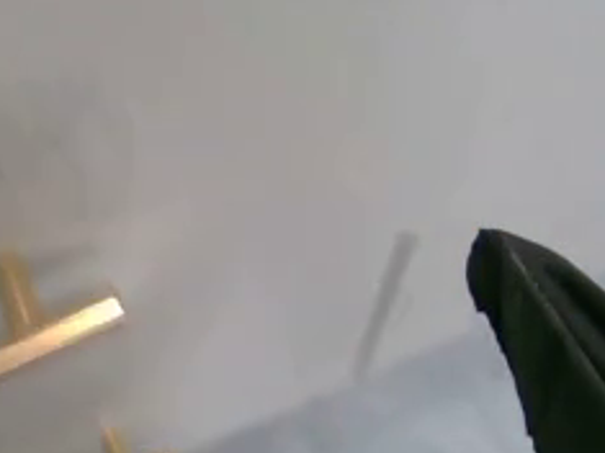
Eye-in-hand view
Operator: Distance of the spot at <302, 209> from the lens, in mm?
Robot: 354 millimetres
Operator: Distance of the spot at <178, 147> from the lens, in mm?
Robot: 281 millimetres
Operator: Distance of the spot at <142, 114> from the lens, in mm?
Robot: 258 millimetres
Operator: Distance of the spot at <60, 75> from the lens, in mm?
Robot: 227 millimetres
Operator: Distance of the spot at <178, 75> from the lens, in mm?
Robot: 254 millimetres
